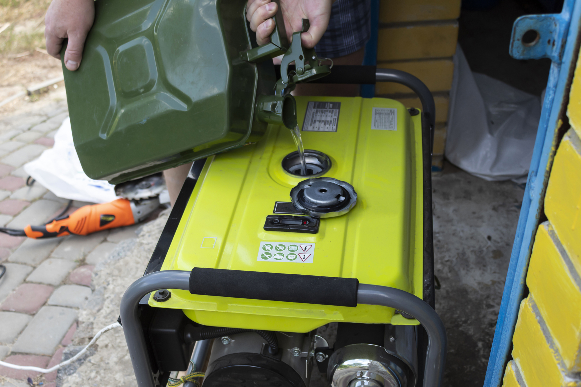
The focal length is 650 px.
**Question:** I'd like to know which is nearer the camera: the generator fuel tank or the white sack at [489, 125].
**Answer:** The generator fuel tank

**Question:** Say the depth of the point at [86, 277]. Roughly is fine.
**Answer:** 63 in

**Question:** How much depth separates the black foam handle grip at [274, 287] from the black fuel cap at [323, 197]? Roughly is fine.
**Answer:** 5 in

**Question:** What is the depth value of the black rubber hose at [234, 330]? Roughly is fine.
**Answer:** 36 in

**Question:** Say the depth of the point at [202, 108]. Roughly is fine.
**Answer:** 37 in

**Question:** How far off is the black rubber hose at [234, 330] from the black foam handle grip at [274, 287]? Roughly is fine.
**Answer:** 7 in

**Question:** For this image, determine the depth of the point at [525, 141]. Roughly is fine.
**Answer:** 71 in

